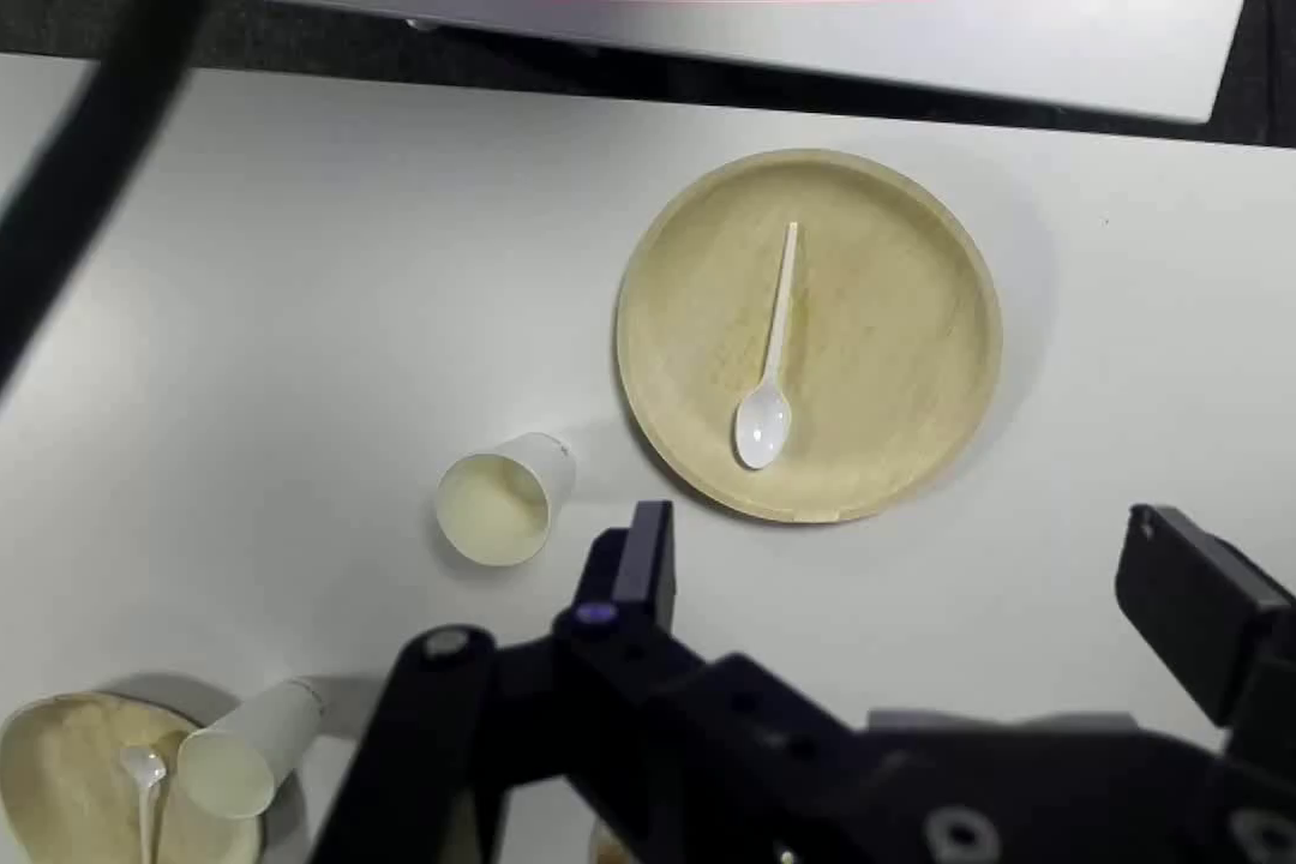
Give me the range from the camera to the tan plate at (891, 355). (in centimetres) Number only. 55.2
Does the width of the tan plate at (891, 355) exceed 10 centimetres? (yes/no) yes
